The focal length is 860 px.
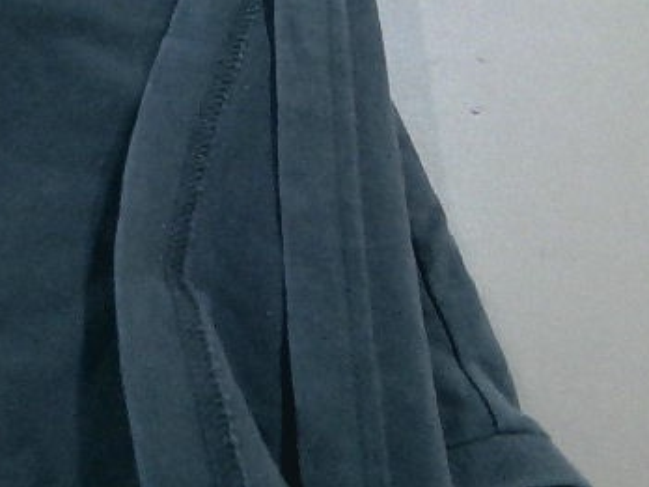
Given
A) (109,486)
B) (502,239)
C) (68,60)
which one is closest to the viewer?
(109,486)

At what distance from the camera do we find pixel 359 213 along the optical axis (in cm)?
22.7

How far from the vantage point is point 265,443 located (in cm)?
20.4

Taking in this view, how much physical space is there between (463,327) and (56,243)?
11.1 cm

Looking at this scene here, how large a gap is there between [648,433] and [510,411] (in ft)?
0.165

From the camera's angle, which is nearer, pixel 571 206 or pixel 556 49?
pixel 571 206

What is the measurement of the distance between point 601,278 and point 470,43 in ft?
0.287

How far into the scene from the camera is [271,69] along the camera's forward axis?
0.243 m

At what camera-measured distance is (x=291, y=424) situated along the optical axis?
0.208 metres

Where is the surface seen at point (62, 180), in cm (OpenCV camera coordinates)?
(-6.8, -1.7, 22.0)

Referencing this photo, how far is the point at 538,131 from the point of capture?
28.5 centimetres

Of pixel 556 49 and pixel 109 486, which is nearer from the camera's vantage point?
pixel 109 486

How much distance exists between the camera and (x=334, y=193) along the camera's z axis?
0.749 feet

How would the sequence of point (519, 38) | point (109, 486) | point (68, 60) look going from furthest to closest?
point (519, 38)
point (68, 60)
point (109, 486)

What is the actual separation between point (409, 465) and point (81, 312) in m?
0.087

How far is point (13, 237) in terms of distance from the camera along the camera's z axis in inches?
8.26

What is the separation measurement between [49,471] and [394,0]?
7.31 inches

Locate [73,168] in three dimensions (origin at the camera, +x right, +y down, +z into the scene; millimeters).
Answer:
(-66, -20, 222)

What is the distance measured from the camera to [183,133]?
22.9 cm

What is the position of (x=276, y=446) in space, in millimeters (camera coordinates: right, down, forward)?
(-11, 49, 205)

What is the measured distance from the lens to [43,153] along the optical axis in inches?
8.69

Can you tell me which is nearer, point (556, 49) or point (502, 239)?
point (502, 239)

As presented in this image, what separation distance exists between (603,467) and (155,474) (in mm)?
128
